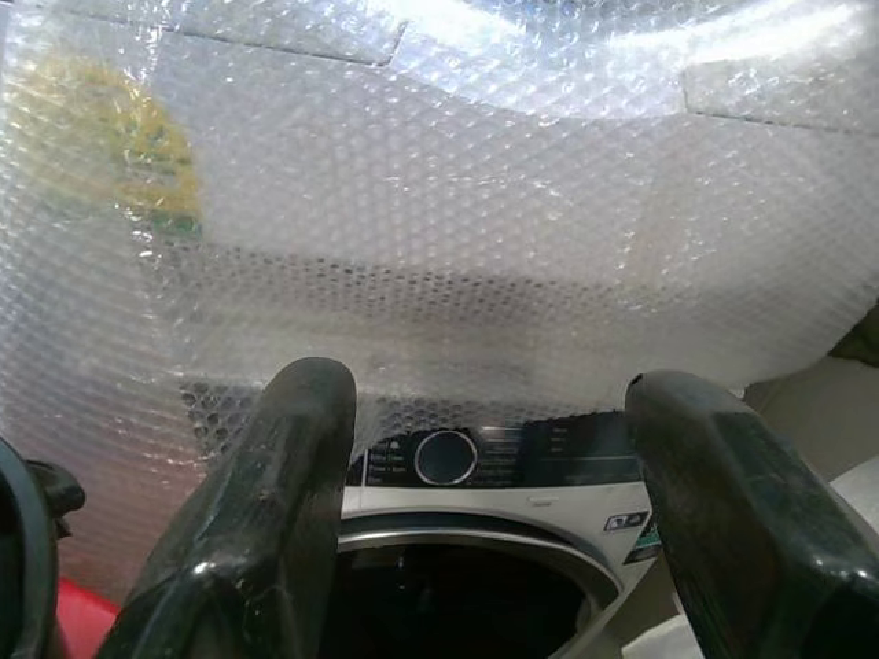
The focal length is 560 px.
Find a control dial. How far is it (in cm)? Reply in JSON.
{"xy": [442, 459], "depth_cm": 45.1}
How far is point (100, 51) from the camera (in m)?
0.23
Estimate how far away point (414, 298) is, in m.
0.33
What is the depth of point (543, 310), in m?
0.34
